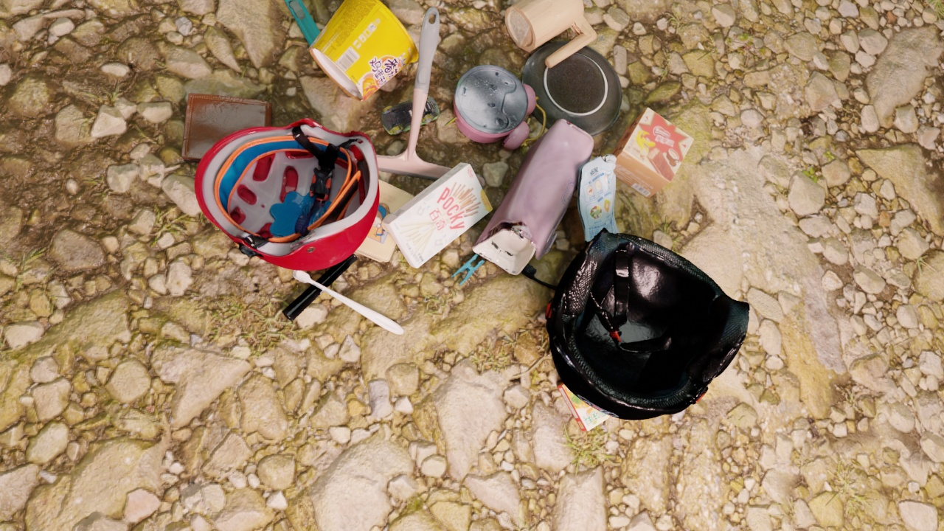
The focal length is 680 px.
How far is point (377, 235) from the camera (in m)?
0.997
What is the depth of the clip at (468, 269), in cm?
102.4
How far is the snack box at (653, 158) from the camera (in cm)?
109.7
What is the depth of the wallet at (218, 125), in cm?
98.8
